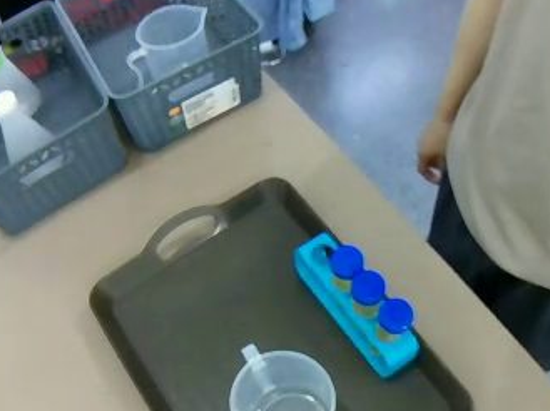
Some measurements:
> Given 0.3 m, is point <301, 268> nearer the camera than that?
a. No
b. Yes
a. No
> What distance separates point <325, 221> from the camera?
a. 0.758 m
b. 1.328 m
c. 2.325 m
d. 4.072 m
a. 0.758 m
